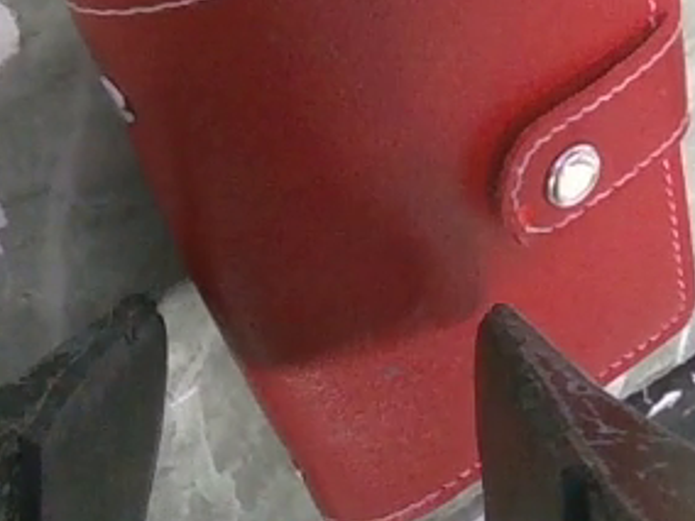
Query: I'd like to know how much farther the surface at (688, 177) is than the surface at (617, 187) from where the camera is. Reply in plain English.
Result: Approximately 0.048 m.
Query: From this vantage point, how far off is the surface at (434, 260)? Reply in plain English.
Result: 0.148 m, roughly.
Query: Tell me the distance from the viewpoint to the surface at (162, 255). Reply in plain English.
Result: The camera is 0.150 m from the surface at (162, 255).
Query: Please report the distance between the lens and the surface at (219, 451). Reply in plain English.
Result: Somewhere near 0.174 m.
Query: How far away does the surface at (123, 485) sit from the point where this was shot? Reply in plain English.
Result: The camera is 0.122 m from the surface at (123, 485).
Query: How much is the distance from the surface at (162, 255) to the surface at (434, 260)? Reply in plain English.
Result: Close to 0.038 m.
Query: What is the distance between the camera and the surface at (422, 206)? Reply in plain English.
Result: Maybe 0.140 m.
